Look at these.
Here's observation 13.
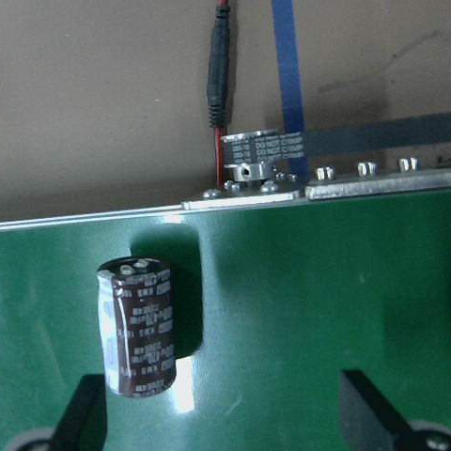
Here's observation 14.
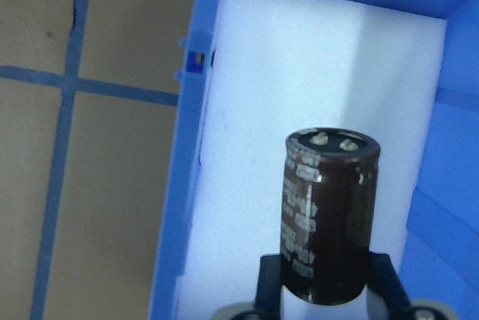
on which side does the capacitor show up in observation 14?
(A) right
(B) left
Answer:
A
